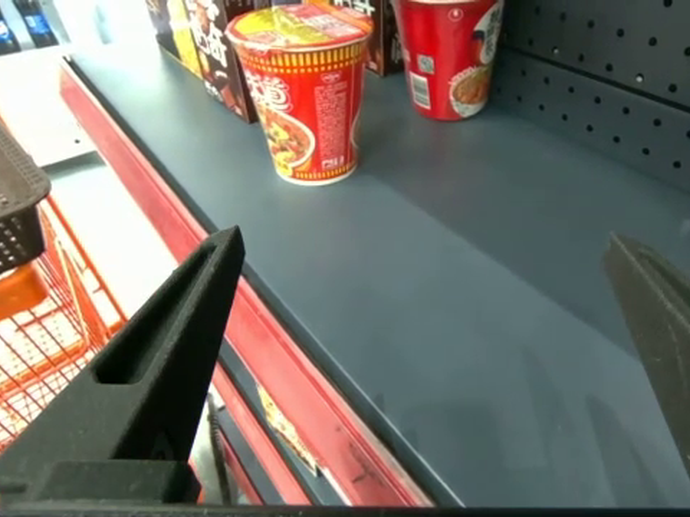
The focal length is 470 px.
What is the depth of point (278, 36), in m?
0.28
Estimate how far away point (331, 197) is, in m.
0.33
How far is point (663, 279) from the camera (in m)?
0.10
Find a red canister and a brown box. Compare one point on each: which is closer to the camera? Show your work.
Red canister: at (447, 28), depth ~ 36.9 cm
Brown box: at (220, 69), depth ~ 41.0 cm
Comparison: 36.9 < 41.0
Closer to the camera: red canister
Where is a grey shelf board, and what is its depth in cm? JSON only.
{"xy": [426, 270], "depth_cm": 27.7}
